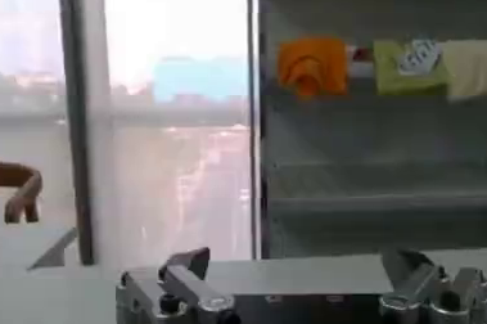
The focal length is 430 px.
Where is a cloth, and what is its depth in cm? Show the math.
Position in the image: (311, 57)
Endpoints: (278, 68), (346, 68)
Size in the image = 346 - 278 = 68 px
Real size ~ 17.8 cm
Distance = focal length * real size / size in the image = 430 * 17.8 / 68 = 112.6 cm
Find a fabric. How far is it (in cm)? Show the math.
Position in the image: (411, 70)
Endpoints: (376, 68), (441, 61)
Size in the image = sqrt((441 - 376)**2 + (68 - 61)**2) = 65 px
Real size ~ 18.1 cm
Distance = focal length * real size / size in the image = 430 * 18.1 / 65 = 119.7 cm
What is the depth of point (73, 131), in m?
1.674
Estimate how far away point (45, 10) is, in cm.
162.8
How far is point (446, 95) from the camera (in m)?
1.149
